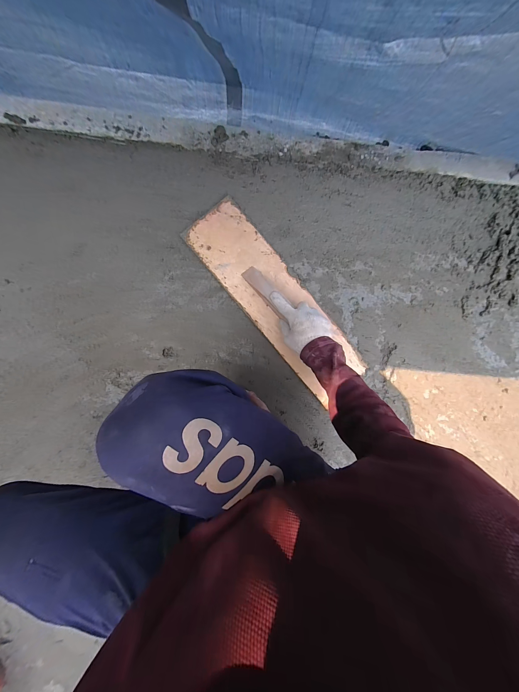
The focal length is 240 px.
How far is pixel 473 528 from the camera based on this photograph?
13.1cm

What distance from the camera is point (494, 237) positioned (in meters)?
0.59

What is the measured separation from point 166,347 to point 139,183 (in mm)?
410

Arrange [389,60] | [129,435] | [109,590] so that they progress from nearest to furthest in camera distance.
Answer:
[129,435], [389,60], [109,590]

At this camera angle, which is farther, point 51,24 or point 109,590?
point 51,24

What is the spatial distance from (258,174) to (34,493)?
2.489ft

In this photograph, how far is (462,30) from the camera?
0.20 metres

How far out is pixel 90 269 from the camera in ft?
1.94

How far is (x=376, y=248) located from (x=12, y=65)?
35.89 inches

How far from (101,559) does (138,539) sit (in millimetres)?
49

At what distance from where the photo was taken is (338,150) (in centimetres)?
58.4

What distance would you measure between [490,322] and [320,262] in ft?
1.52

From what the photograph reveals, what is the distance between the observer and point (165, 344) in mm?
609

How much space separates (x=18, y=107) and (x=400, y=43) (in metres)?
0.81

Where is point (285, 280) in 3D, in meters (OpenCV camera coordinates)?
(0.063, -0.162, 0.592)

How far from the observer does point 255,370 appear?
60.5 centimetres

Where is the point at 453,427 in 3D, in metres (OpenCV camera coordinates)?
(0.505, 0.211, 0.622)

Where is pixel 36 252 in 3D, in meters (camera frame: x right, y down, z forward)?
(-0.545, -0.230, 0.586)

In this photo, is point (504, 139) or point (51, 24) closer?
point (504, 139)

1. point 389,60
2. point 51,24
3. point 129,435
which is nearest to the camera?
point 129,435

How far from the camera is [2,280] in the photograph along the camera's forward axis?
58.7cm

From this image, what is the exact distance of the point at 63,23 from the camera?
46.7 centimetres

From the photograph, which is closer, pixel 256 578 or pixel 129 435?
pixel 256 578
